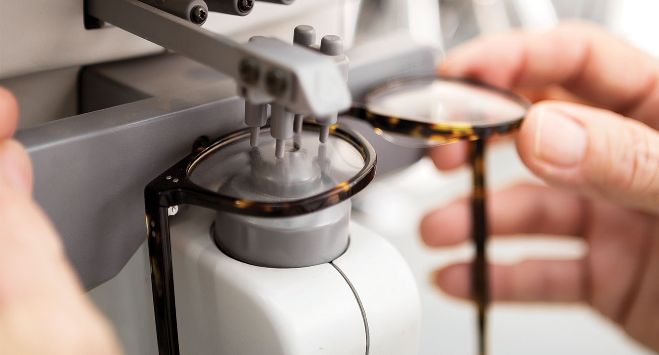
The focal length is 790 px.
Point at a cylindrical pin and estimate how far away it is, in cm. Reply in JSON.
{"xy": [280, 127], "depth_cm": 19.7}
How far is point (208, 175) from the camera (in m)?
0.21
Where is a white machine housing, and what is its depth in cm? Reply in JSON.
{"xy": [291, 298], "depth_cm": 19.8}
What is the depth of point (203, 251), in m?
0.21
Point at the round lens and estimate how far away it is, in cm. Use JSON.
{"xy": [287, 171], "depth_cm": 20.8}
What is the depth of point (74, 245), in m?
0.20
